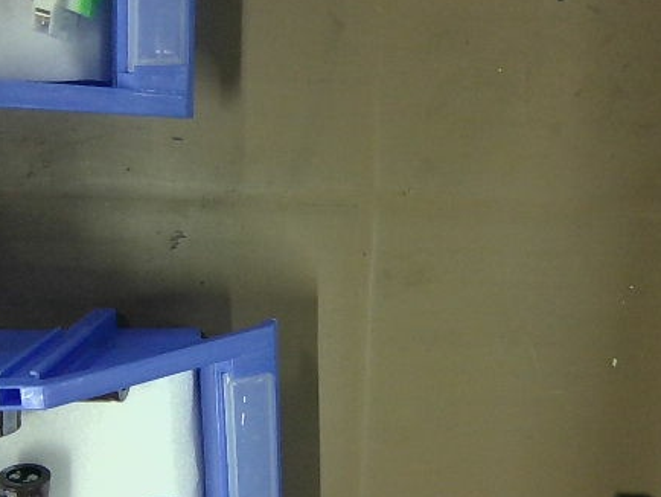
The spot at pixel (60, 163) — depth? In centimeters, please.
43cm
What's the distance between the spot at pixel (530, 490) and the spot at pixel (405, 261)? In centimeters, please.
18cm
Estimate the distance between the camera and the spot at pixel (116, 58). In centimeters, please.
36cm
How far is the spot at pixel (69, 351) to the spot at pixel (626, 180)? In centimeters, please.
33cm
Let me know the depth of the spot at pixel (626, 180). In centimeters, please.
43cm
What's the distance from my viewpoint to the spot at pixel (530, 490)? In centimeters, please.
46cm
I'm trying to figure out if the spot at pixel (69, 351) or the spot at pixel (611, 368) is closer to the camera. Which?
the spot at pixel (69, 351)
